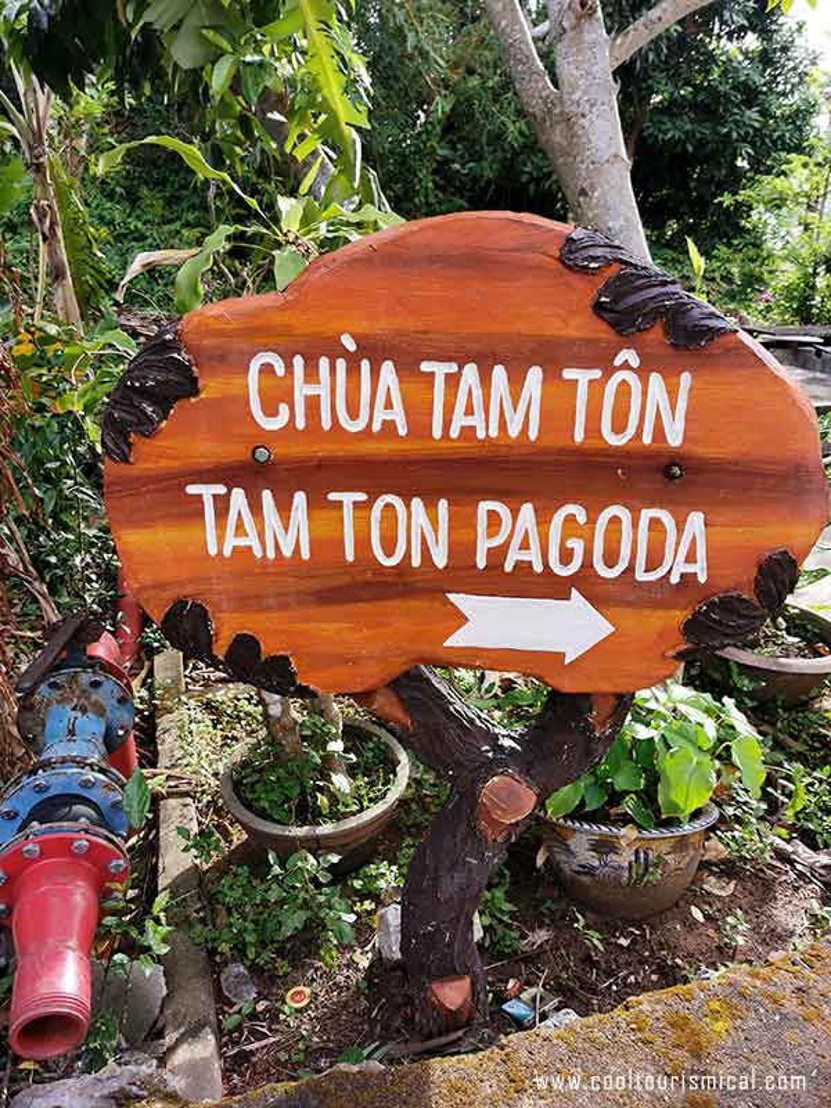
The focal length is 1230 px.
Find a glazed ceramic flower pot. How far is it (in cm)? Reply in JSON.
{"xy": [326, 834], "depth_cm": 270.2}
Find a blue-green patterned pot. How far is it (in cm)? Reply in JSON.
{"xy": [626, 863], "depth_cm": 265.9}
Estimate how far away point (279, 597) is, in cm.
200.5
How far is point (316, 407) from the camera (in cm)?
190.9
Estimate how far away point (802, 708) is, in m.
3.605
